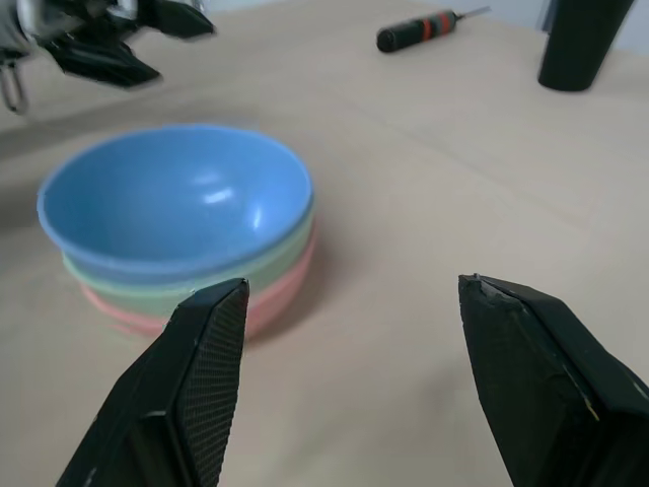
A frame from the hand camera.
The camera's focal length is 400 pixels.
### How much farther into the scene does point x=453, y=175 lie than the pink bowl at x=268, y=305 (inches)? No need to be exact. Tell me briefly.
Just about 6 in.

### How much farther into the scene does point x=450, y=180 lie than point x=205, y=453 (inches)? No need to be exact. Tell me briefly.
Just about 11 in.

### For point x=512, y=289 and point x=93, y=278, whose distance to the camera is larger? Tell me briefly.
Point x=93, y=278 is further away.

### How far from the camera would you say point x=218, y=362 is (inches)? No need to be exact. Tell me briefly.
I'd estimate 3 in.

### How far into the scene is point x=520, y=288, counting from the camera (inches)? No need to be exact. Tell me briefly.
Depth: 3 in.

